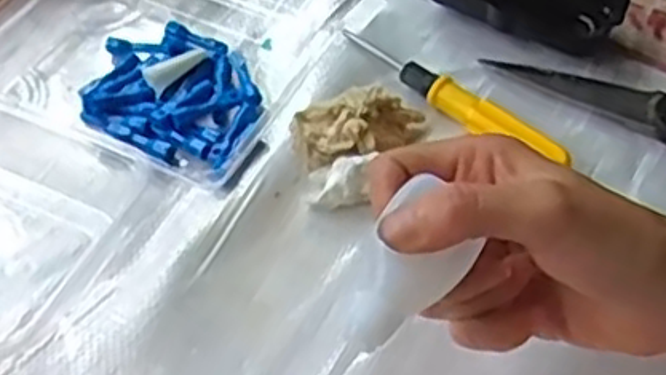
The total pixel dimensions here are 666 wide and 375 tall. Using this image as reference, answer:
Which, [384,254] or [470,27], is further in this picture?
[470,27]

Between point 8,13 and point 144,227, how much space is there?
181 mm

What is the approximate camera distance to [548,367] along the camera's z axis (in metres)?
0.401

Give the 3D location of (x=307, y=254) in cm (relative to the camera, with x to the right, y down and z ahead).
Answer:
(-1.2, 3.1, 45.1)

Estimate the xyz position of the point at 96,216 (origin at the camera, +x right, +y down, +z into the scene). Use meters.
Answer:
(-0.113, 0.013, 0.464)

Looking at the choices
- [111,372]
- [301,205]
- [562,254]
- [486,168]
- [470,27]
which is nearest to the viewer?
[562,254]

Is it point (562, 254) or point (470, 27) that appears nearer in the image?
point (562, 254)

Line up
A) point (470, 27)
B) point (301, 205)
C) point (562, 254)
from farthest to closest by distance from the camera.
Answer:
point (470, 27) → point (301, 205) → point (562, 254)

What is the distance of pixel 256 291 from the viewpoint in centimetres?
43.3

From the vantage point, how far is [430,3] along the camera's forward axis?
1.791ft

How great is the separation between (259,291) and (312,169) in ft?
0.230

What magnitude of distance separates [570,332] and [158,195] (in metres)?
0.209

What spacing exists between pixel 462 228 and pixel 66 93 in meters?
0.277

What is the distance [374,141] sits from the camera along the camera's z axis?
1.542ft

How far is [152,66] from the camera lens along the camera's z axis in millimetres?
508

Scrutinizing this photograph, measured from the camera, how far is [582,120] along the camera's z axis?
0.491m

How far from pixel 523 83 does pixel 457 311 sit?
190 mm

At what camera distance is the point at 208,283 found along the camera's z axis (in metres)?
0.436

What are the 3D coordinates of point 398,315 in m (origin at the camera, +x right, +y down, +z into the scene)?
(0.022, 0.043, 0.328)

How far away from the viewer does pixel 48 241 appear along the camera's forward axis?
45.6cm

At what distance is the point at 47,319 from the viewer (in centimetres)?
43.0

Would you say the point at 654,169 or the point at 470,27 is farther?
the point at 470,27

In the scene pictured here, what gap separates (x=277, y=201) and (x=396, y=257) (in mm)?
146
